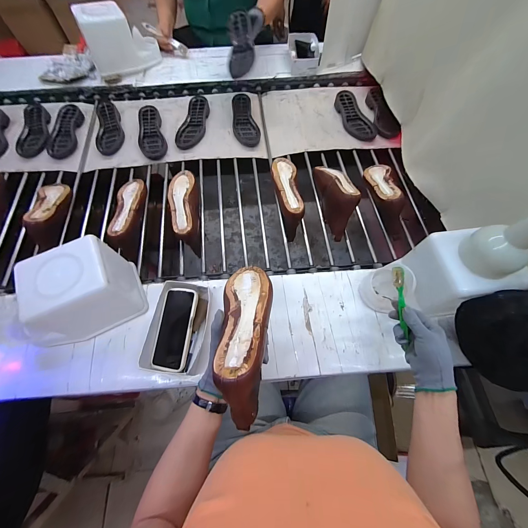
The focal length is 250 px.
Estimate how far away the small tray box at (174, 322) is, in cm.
53.5
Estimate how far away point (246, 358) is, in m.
0.348
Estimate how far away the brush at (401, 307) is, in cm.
44.5
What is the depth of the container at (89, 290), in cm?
51.4
